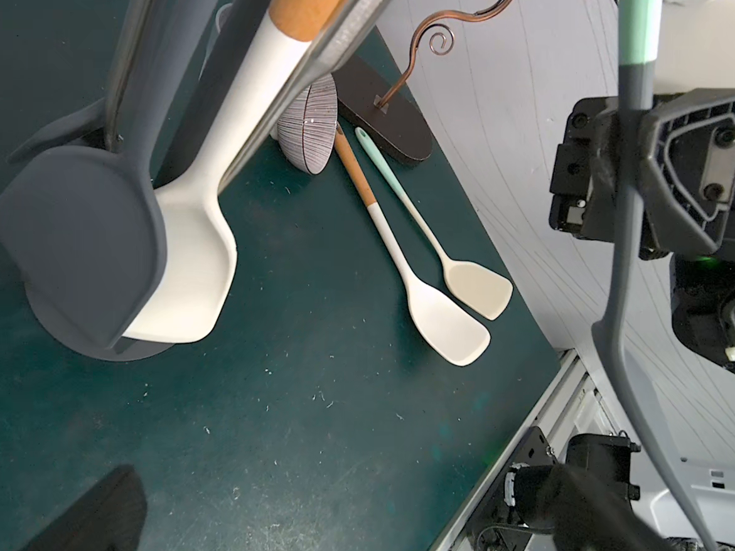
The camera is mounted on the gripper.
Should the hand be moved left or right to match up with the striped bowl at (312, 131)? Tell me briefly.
Relative to the gripper, the striped bowl at (312, 131) is on the left.
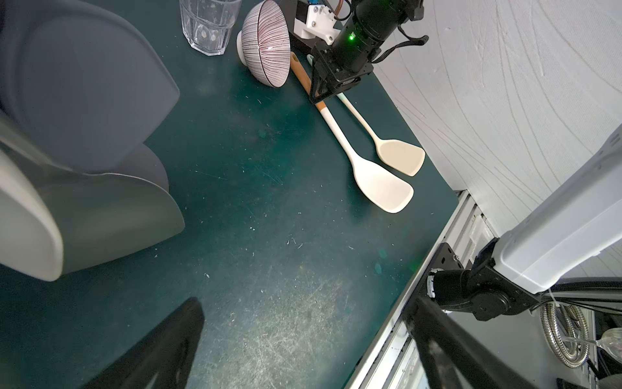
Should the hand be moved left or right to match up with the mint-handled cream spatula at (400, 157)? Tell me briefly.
Relative to the gripper, the mint-handled cream spatula at (400, 157) is on the right.
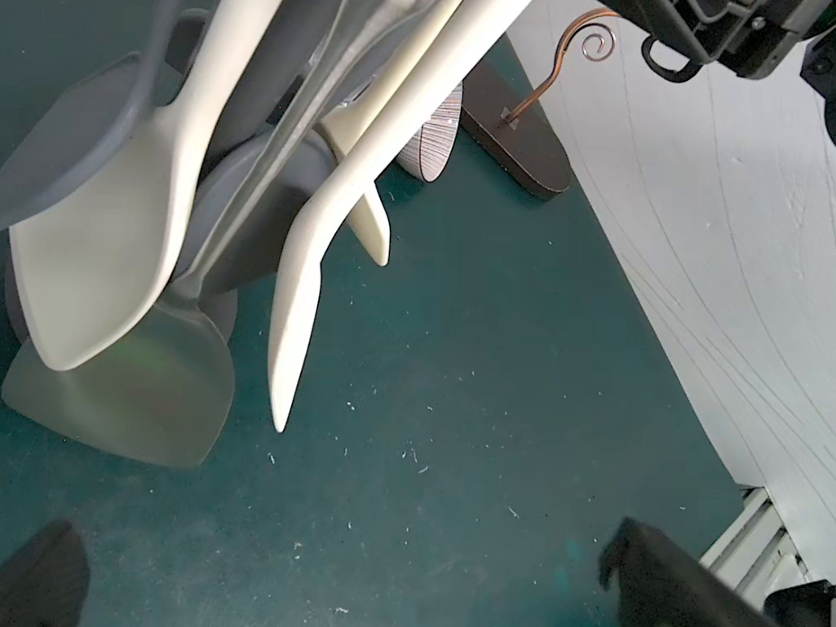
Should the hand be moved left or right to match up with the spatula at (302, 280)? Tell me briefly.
Relative to the gripper, the spatula at (302, 280) is on the left.
